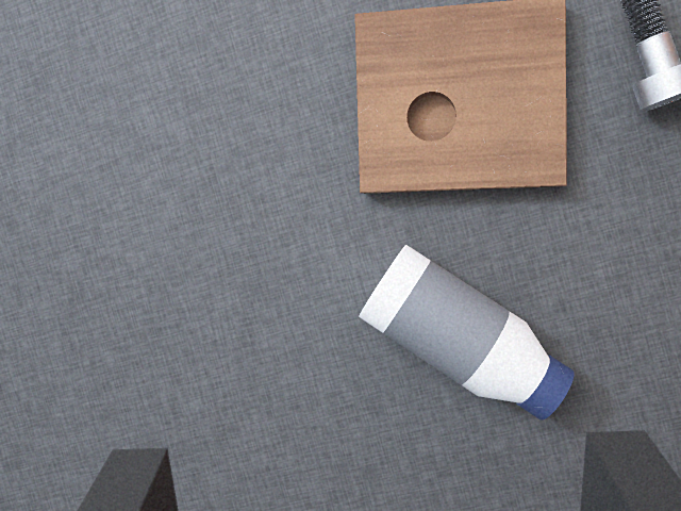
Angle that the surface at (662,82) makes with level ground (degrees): 27°
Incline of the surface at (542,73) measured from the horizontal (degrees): 0°
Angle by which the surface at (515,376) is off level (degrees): 25°
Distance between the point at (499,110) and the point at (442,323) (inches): 4 inches
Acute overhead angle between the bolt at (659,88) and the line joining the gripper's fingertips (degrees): 73°
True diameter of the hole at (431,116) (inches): 1 inch
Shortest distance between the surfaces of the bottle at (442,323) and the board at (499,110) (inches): 1 inch
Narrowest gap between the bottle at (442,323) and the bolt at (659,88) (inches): 5 inches
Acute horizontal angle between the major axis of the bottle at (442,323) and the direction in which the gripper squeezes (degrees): 35°
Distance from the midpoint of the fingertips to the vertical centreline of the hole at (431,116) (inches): 4 inches
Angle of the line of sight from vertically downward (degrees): 11°
